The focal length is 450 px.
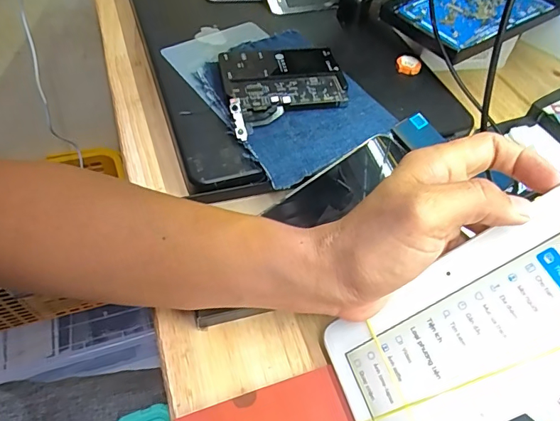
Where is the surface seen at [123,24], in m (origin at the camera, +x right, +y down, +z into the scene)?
(-0.171, -0.203, 0.487)

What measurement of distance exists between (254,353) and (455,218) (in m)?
0.146

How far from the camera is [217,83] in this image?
0.389 meters

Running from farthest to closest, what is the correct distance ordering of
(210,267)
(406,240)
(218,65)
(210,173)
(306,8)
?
(306,8)
(218,65)
(210,173)
(210,267)
(406,240)

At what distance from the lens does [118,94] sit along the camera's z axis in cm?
40.9

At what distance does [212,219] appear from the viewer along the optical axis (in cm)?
24.4

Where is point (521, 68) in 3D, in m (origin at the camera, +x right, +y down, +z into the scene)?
(0.253, -0.148, 0.466)

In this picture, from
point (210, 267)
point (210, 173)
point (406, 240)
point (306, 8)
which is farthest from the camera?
point (306, 8)

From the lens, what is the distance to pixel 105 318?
85.7 cm

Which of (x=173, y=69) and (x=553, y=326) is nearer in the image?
(x=553, y=326)

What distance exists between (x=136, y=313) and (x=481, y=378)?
2.477 feet

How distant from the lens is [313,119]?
14.52 inches

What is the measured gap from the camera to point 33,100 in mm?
687

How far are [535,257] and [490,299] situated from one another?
0.098ft

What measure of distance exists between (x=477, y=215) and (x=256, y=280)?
113 mm

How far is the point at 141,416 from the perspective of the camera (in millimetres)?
334

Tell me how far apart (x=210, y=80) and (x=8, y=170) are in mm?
186

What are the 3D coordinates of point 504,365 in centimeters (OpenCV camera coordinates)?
(10.7, 7.4, 21.3)

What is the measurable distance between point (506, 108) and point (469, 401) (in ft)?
1.029

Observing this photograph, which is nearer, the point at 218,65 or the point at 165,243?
the point at 165,243

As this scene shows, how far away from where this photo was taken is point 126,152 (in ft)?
1.217

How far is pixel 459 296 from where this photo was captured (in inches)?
9.22

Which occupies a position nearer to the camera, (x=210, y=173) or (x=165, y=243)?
(x=165, y=243)
